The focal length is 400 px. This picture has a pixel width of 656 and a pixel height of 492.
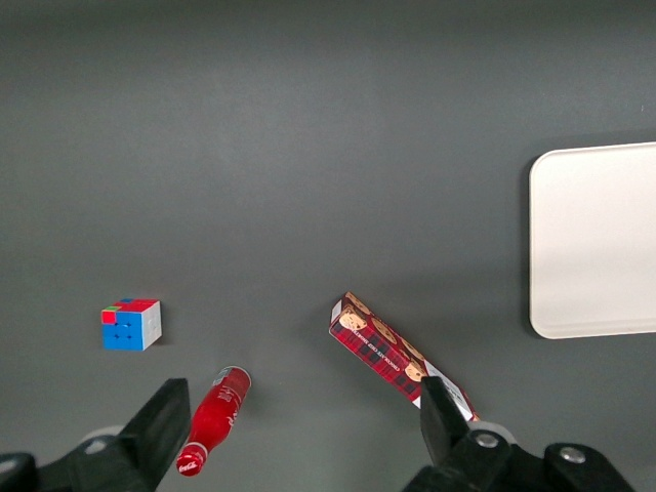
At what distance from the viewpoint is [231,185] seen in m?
0.555

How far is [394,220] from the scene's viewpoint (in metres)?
0.558

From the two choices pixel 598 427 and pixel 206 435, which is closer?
pixel 206 435

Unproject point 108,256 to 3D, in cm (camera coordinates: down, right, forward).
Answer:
(0.8, -32.4, 57.6)

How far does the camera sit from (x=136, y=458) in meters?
0.111

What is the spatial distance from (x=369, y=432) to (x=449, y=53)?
55.6 cm

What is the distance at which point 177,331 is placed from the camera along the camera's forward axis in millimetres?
592

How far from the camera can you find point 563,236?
552mm

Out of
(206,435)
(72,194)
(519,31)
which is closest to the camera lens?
(206,435)

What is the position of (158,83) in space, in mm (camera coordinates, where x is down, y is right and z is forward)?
(-228, -234, 535)

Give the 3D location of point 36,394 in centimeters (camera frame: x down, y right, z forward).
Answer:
(22.1, -45.6, 61.2)

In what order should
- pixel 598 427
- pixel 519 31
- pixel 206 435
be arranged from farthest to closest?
pixel 598 427, pixel 519 31, pixel 206 435

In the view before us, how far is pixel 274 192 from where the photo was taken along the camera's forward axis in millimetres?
555

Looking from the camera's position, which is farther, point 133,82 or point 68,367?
point 68,367

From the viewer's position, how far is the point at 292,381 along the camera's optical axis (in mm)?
603

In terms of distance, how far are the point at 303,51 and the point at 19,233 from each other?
1.577 feet

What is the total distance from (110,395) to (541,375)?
65.8 centimetres

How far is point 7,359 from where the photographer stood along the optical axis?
1.979 feet

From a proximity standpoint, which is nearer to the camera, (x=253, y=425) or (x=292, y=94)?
(x=292, y=94)

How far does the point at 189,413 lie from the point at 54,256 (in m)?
0.557

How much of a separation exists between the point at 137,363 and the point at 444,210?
0.508m

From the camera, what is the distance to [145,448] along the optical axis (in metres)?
0.115

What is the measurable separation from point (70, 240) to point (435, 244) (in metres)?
0.526
